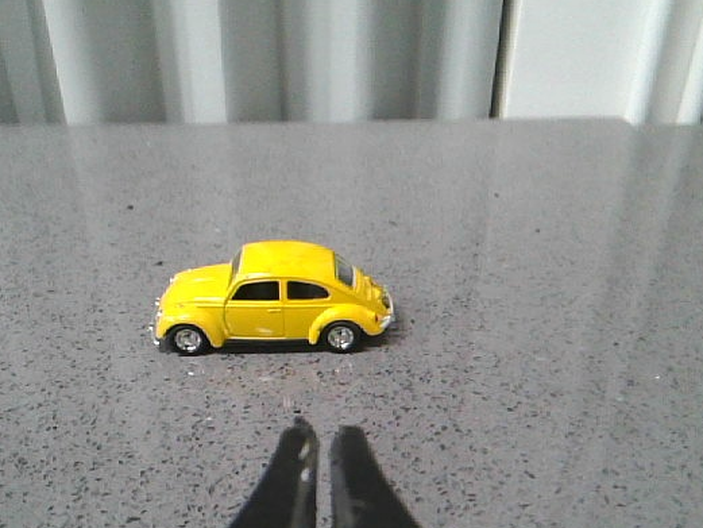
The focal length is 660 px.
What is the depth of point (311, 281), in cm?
28.7
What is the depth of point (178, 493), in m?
0.23
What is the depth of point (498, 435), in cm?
25.2
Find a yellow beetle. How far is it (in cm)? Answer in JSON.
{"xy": [281, 288], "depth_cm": 28.7}
